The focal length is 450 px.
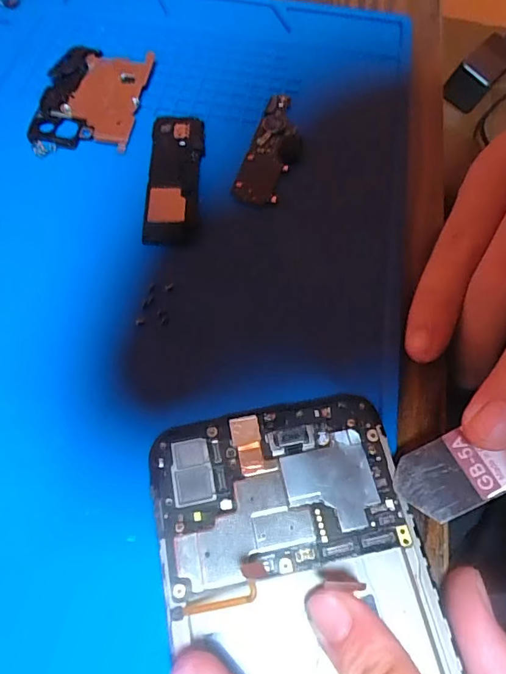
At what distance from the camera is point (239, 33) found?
22.8cm

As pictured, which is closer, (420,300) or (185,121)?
(420,300)

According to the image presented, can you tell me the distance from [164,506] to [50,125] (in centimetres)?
16.8

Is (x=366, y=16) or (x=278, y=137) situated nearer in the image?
(x=278, y=137)

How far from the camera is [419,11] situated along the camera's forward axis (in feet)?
0.801

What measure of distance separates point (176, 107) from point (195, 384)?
13.3cm

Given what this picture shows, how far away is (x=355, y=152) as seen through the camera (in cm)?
20.4

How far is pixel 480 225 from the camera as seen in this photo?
0.152 metres

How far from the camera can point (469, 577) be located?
124 millimetres

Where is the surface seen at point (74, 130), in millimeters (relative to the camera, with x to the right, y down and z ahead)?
(-77, -89, 196)

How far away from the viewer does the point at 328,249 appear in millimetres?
182

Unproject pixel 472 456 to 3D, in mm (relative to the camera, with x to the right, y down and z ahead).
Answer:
(62, 34, 129)

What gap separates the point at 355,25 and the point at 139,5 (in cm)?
11.5

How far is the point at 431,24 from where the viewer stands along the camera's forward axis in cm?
24.1

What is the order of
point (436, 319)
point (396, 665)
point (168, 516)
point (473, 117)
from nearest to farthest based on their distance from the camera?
point (396, 665) → point (168, 516) → point (436, 319) → point (473, 117)

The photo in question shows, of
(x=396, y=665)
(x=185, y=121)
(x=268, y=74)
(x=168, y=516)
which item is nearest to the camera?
(x=396, y=665)

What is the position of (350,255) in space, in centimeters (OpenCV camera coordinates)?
(3.9, -3.3, 18.1)

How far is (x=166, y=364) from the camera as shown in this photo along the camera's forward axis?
0.153 m

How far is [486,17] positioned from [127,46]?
0.817 metres

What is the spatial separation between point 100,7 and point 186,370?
21.3 cm

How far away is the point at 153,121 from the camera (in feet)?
0.653

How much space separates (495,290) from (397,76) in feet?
0.462

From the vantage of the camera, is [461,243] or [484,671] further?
[461,243]
